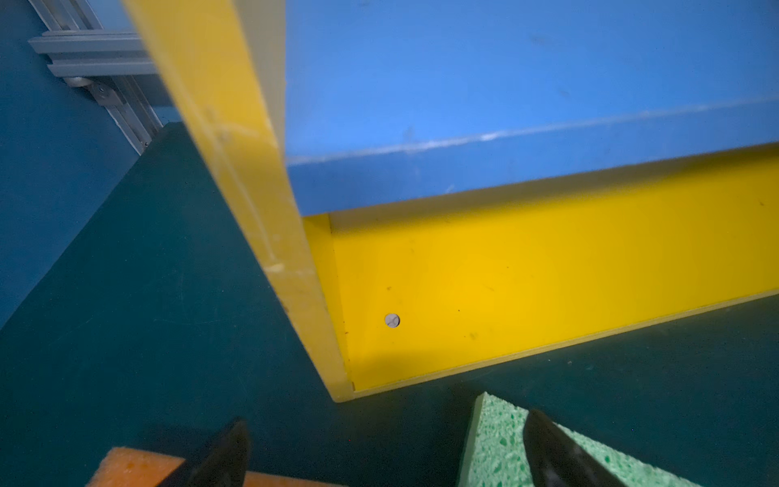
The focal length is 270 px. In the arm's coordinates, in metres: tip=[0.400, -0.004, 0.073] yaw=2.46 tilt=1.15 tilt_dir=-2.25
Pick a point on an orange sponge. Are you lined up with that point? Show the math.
Orange sponge: pixel (128, 467)
Where the gripper would land if lowered straight down: (380, 458)
Gap right in the image ≈ -0.119 m
Gap up in the image ≈ -0.004 m
Image right, in the arm's axes = (cos(yaw), sin(yaw)) = (cos(2.46), sin(2.46)) = (-0.777, 0.630)
Image up, in the arm's axes = (-sin(yaw), cos(yaw)) = (-0.630, -0.777)
Move = gap right × image right + gap up × image up = -0.119 × (-0.777, 0.630) + (-0.004) × (-0.630, -0.777) = (0.095, -0.072) m
Goal = tip + move = (0.400, -0.004) + (0.095, -0.072) = (0.495, -0.076) m
Length of the move = √(0.095² + (-0.072)²) = 0.119 m
Lined up (within 0.02 m)? 0.119 ≥ 0.02, so no
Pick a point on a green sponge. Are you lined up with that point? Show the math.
Green sponge: pixel (496, 465)
Where the gripper would land if lowered straight down: (380, 458)
Gap right in the image ≈ 0.051 m
Gap up in the image ≈ -0.006 m
Image right, in the arm's axes = (cos(yaw), sin(yaw)) = (cos(2.46), sin(2.46)) = (-0.777, 0.630)
Image up, in the arm's axes = (-sin(yaw), cos(yaw)) = (-0.630, -0.777)
Move = gap right × image right + gap up × image up = 0.051 × (-0.777, 0.630) + (-0.006) × (-0.630, -0.777) = (-0.036, 0.037) m
Goal = tip + move = (0.400, -0.004) + (-0.036, 0.037) = (0.364, 0.033) m
Length of the move = √((-0.036)² + 0.037²) = 0.052 m
Lined up (within 0.02 m)? 0.052 ≥ 0.02, so no
